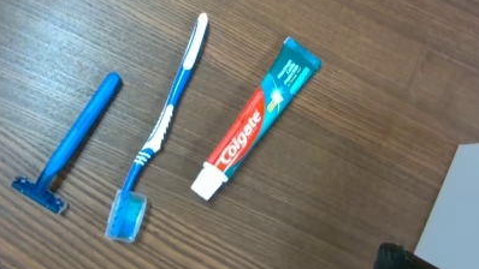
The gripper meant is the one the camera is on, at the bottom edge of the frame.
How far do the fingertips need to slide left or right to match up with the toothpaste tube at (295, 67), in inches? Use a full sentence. In the left-right direction, the toothpaste tube at (295, 67) is displaced from the claw by 3.4 inches to the right.
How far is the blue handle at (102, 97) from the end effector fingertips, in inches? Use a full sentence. The gap from the gripper tips to the blue handle at (102, 97) is around 8.5 inches.
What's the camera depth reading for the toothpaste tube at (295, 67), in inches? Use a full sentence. The range from the camera to the toothpaste tube at (295, 67) is 12.1 inches.
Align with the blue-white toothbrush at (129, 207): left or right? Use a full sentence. The lateral correction needed for the blue-white toothbrush at (129, 207) is to the left.
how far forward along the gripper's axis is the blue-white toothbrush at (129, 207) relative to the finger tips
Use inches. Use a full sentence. Measured along the approach axis, the fingertips are short of the blue-white toothbrush at (129, 207) by 6.3 inches.
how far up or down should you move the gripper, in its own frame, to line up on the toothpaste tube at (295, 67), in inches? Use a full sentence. The up/down offset of the toothpaste tube at (295, 67) from the tool axis, in the gripper's own frame, is 0.9 inches down.
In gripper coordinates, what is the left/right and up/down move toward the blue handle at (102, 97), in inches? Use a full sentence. The sideways and vertical offset from the gripper's axis to the blue handle at (102, 97) is 2.5 inches to the left and 1.5 inches down.
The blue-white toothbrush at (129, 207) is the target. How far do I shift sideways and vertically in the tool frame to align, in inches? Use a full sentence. The in-plane displacement from the gripper axis to the blue-white toothbrush at (129, 207) amounts to 1.6 inches to the left and 4.2 inches down.
